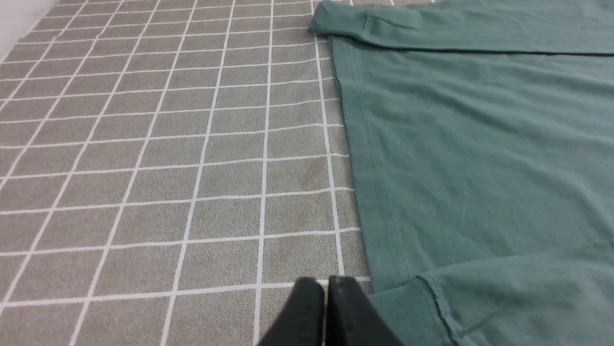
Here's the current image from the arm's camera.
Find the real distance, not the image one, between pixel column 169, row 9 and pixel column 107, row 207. 36.3 centimeters.
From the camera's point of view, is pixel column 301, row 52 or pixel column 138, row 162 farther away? Pixel column 301, row 52.
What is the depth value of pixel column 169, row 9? 62.9 centimeters.
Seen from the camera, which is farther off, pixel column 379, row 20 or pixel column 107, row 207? Pixel column 379, row 20.
